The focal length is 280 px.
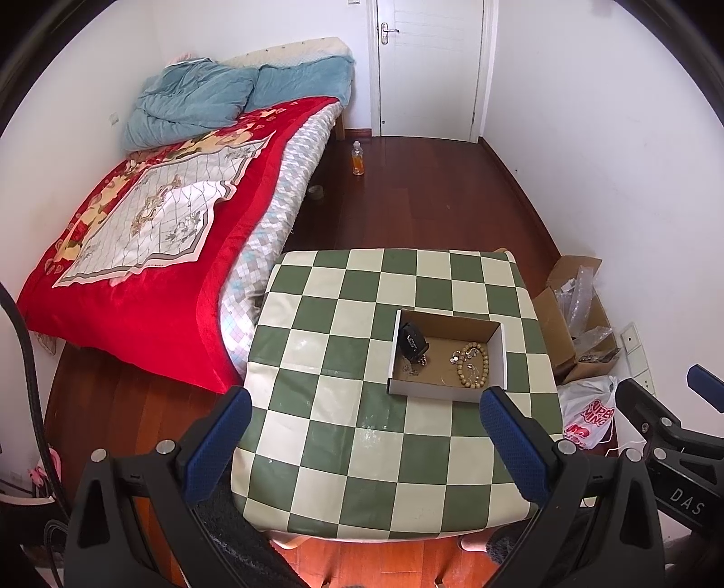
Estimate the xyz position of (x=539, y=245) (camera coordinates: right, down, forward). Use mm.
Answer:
(927, -324, 1229)

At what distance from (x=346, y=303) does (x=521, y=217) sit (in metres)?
1.352

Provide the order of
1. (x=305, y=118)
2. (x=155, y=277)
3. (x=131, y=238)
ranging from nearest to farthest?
(x=155, y=277) < (x=131, y=238) < (x=305, y=118)

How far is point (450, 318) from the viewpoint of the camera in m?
0.428

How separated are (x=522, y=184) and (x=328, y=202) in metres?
1.183

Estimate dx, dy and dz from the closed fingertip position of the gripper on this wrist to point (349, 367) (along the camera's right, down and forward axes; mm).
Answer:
(-23, 67, 324)

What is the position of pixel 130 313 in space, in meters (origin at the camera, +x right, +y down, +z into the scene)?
(-0.557, 0.016, 0.491)

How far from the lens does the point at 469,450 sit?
364mm

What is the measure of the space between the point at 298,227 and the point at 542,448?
4.583ft

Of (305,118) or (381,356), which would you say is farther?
(305,118)

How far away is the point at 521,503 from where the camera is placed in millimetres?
300

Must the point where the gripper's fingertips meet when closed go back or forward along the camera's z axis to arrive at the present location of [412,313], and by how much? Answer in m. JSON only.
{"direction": "forward", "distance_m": 0.302}

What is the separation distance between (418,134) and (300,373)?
2.249 meters

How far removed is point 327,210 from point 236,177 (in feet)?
2.239

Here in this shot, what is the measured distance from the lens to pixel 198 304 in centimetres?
48.3

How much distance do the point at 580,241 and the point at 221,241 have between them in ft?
4.322

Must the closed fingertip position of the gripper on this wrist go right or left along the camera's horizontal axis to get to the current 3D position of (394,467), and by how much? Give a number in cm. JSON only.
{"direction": "right", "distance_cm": 4.5}

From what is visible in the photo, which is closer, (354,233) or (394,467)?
(394,467)

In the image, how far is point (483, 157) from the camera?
1799 millimetres

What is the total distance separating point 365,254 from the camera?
0.601 metres

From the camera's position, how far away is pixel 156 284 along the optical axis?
1.640ft

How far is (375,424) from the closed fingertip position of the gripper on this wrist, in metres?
0.306

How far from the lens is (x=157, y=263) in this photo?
0.533m

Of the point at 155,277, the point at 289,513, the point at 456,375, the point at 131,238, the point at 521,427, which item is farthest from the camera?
the point at 131,238

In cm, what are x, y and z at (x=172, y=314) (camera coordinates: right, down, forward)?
(-40.0, 1.5, 48.2)

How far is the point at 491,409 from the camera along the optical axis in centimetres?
9.9

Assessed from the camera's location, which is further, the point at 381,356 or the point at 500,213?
the point at 500,213
